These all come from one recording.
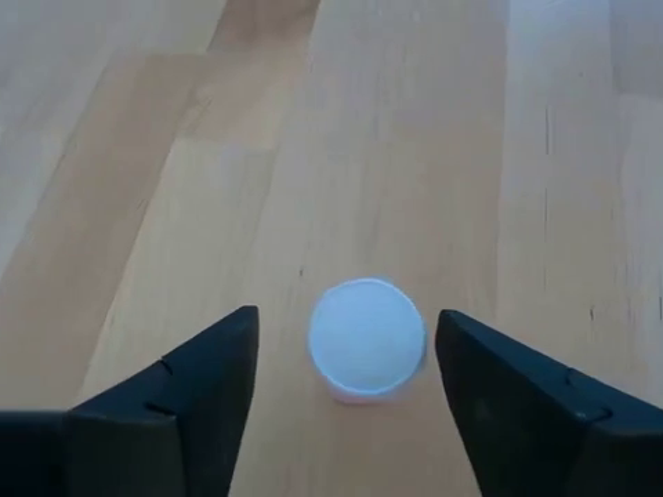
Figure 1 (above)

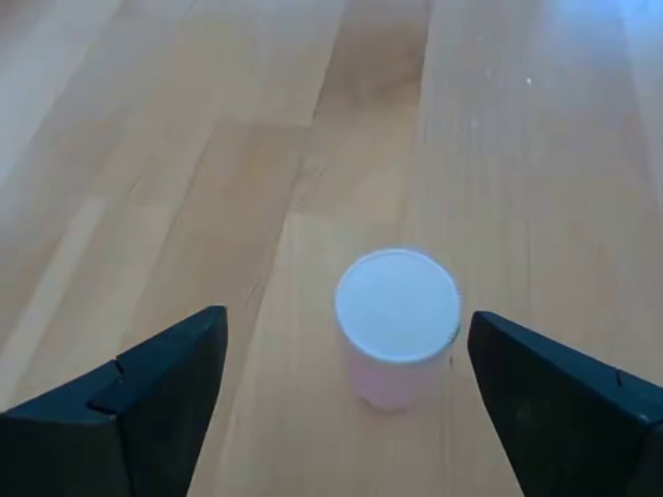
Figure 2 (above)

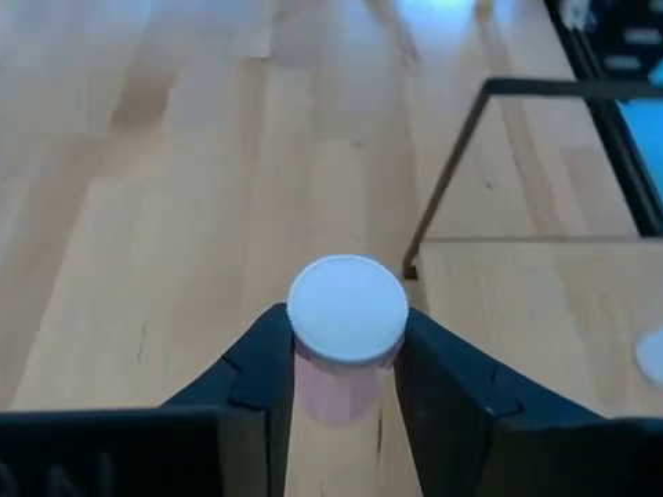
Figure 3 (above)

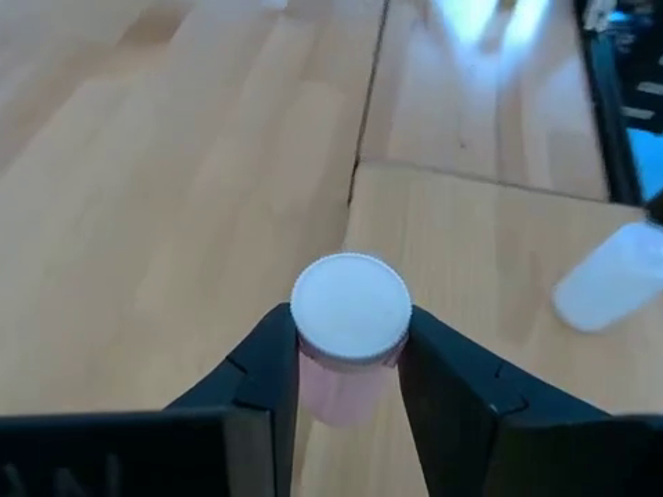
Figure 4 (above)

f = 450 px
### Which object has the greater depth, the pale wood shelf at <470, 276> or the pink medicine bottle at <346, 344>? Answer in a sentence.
Between the pale wood shelf at <470, 276> and the pink medicine bottle at <346, 344>, the more distant from the lens is the pale wood shelf.

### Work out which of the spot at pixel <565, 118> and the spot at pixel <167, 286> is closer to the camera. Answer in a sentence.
Of the spot at pixel <565, 118> and the spot at pixel <167, 286>, nearest the camera position is the spot at pixel <167, 286>.

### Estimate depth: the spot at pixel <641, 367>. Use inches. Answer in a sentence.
Seen from the camera, the spot at pixel <641, 367> lies at a depth of 9.7 inches.

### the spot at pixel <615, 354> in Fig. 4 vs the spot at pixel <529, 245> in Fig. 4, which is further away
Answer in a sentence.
Comparing the spot at pixel <529, 245> in Fig. 4 and the spot at pixel <615, 354> in Fig. 4, the more distant object is the spot at pixel <529, 245> in Fig. 4.

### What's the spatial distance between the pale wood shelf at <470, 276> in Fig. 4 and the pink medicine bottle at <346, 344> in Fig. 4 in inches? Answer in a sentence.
The Euclidean distance from the pale wood shelf at <470, 276> in Fig. 4 to the pink medicine bottle at <346, 344> in Fig. 4 measures 7.6 inches.

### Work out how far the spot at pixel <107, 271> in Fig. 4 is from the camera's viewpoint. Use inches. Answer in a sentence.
The range from the camera to the spot at pixel <107, 271> in Fig. 4 is 11.6 inches.

